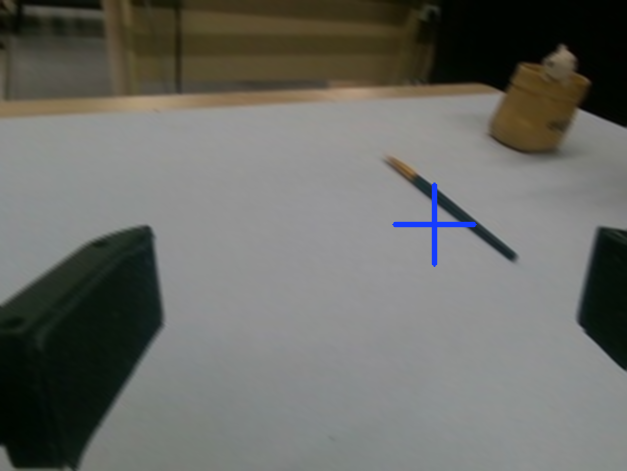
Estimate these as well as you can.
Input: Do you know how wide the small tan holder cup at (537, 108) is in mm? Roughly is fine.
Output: 72
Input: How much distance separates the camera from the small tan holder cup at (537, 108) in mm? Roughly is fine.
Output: 428
